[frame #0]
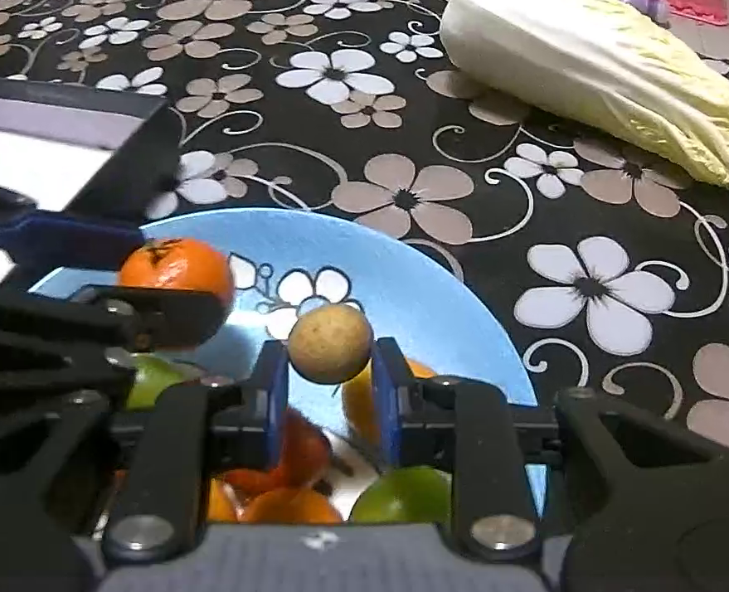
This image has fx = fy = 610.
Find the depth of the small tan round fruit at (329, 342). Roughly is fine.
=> 14 centimetres.
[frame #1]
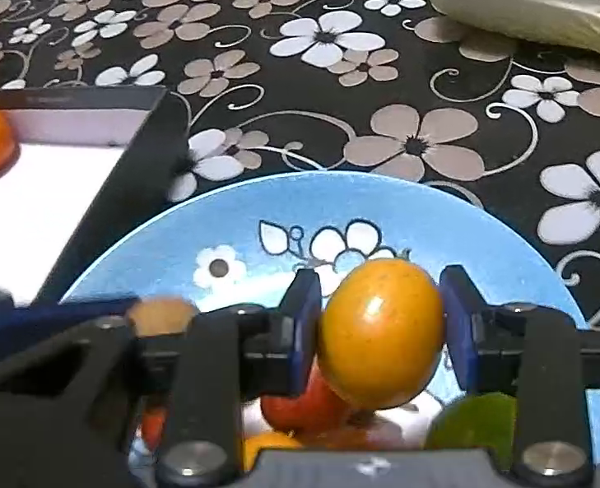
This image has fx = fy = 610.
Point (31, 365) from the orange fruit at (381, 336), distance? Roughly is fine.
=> 7 centimetres.
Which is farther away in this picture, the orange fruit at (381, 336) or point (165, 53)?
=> Point (165, 53).
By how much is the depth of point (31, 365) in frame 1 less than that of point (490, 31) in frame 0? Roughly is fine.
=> 24 centimetres.
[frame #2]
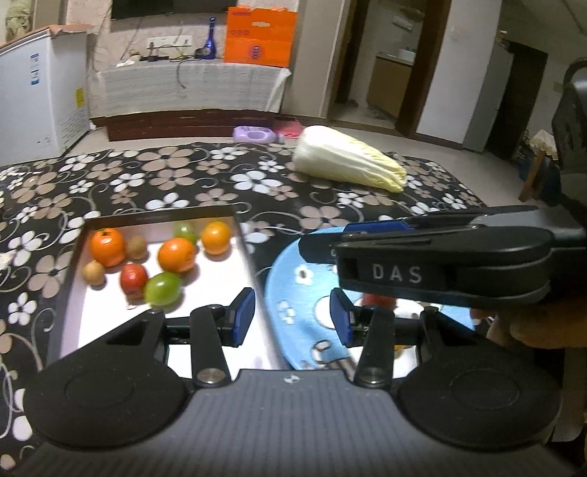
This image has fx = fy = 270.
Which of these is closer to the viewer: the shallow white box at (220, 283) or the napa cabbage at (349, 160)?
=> The shallow white box.
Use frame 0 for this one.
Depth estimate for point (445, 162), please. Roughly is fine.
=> 33 centimetres.
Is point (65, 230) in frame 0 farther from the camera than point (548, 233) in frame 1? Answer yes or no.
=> No.
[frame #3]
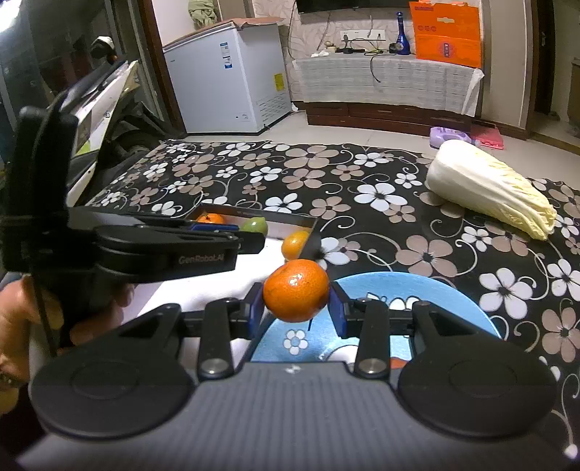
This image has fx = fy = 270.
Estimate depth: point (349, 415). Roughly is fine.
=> 4 centimetres.
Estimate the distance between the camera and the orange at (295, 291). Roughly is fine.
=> 13 centimetres.
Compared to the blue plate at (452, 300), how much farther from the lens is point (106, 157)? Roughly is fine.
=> 85 centimetres.
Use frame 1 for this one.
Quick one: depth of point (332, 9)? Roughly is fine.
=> 42 centimetres.
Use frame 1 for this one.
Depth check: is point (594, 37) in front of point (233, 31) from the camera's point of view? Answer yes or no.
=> Yes.
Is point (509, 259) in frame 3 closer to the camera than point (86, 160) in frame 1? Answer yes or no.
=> Yes.
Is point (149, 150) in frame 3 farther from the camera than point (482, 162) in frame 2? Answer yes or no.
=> No.
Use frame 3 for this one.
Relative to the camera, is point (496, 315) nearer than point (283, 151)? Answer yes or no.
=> Yes.
